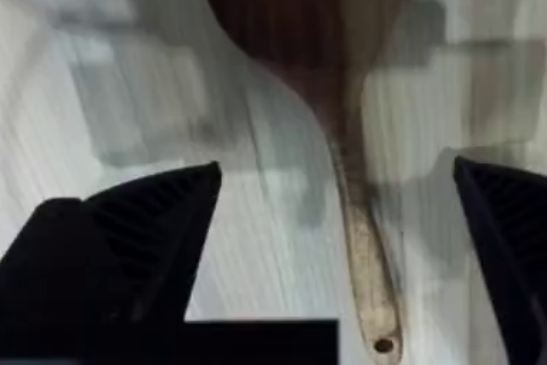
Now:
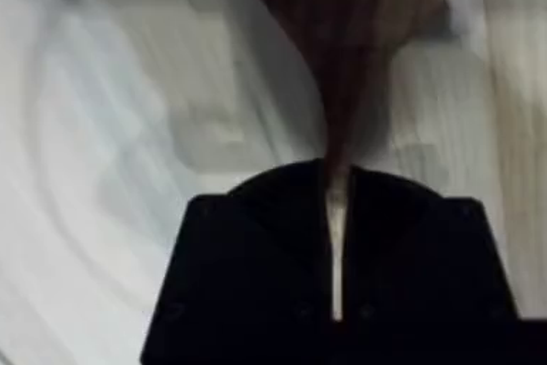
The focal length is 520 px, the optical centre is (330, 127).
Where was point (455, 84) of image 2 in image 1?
[437, 132]
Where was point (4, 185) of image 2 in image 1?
out of view
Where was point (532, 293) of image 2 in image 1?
[487, 336]
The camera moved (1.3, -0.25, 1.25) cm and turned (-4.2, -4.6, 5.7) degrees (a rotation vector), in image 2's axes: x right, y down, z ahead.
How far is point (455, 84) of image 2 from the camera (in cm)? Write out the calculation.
In image 1: (437, 132)
Lens distortion: small
With the camera's turn undone = (437, 132) rotated by (4.2, 4.6, -5.7) degrees = (480, 81)
Shift in x = 480 - 455 = 25 px
Pixels from centre = 480 - 330 = 150 px
Depth = (focal length * move right - pixels from centre * move ahead) / shift = (520 * 1.3 - 150 * 1.25) / 25 = (676 - 187.5) / 25 = 488.5 / 25 = 19.5 cm
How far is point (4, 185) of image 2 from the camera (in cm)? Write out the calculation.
In image 1: out of view, so can't triangulate
Depth by eye: about 21.1 cm
